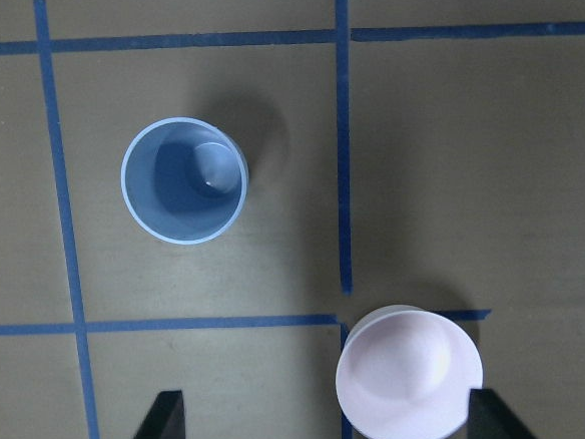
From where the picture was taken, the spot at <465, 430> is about 435 millimeters away.
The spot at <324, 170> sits 394 millimeters from the camera.
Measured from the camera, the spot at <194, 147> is 389 millimeters away.
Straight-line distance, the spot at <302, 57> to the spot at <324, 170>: 93 millimeters.
